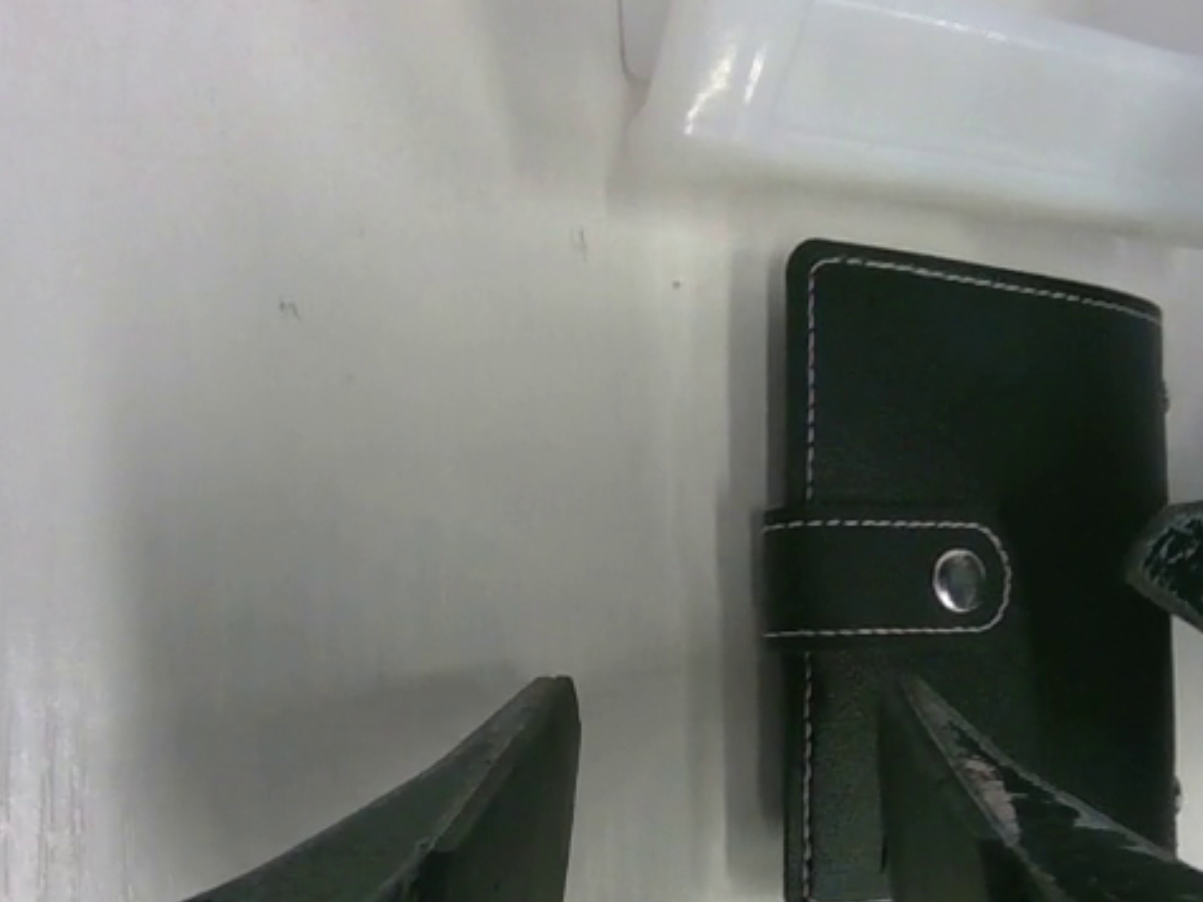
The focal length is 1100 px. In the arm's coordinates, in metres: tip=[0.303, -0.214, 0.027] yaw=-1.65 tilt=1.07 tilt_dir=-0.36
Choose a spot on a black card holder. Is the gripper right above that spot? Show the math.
Black card holder: at (971, 408)
Spot straight below the gripper: (669, 700)
Gap right in the picture ≈ 0.045 m
Gap up in the picture ≈ 0.047 m
Picture right, in the arm's axes = (cos(yaw), sin(yaw)) = (cos(-1.65), sin(-1.65)) = (-0.079, -0.997)
Picture up, in the arm's axes = (-sin(yaw), cos(yaw)) = (0.997, -0.079)
Move = gap right × picture right + gap up × picture up = 0.045 × (-0.079, -0.997) + 0.047 × (0.997, -0.079) = (0.043, -0.049) m
New position = tip + move = (0.303, -0.214) + (0.043, -0.049) = (0.346, -0.263) m
Distance to move = √(0.043² + (-0.049)²) = 0.065 m
Lined up (within 0.02 m)? 0.065 ≥ 0.02, so no
